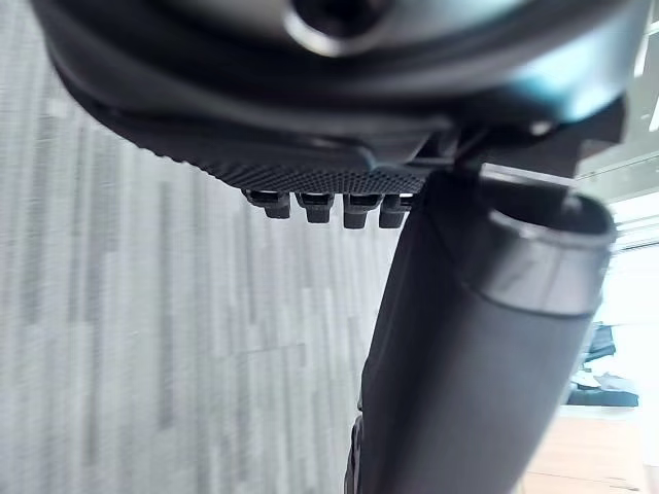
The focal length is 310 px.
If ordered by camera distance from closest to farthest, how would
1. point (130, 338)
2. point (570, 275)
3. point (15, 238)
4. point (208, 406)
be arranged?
1. point (570, 275)
2. point (15, 238)
3. point (130, 338)
4. point (208, 406)

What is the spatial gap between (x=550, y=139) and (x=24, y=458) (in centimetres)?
73.6

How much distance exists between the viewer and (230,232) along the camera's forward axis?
2.671 feet

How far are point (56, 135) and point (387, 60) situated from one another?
2.510 ft

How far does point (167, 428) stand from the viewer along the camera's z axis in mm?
624

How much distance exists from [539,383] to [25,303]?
2.309ft

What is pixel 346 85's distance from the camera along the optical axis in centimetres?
4.2

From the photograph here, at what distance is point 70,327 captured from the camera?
532mm

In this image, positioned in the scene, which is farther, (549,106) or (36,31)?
(36,31)

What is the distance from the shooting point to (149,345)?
0.625 m

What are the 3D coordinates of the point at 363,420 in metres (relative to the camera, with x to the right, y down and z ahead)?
(0.005, 0.034, 0.066)

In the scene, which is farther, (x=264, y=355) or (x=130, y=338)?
(x=264, y=355)

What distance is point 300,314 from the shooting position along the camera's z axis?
962 mm

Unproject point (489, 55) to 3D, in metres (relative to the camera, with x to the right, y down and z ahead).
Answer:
(0.018, -0.026, 0.038)

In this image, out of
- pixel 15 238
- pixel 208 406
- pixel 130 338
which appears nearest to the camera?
pixel 15 238

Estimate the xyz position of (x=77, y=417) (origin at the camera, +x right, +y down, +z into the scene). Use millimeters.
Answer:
(-450, 262, 517)

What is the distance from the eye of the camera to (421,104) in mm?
43

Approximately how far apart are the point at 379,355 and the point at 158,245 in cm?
73.5

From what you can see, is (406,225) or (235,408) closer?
(406,225)

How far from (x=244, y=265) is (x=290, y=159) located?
81.9 cm

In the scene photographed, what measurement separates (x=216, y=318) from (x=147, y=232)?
9.73 inches

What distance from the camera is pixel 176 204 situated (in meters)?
0.713

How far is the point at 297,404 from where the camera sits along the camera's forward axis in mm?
893
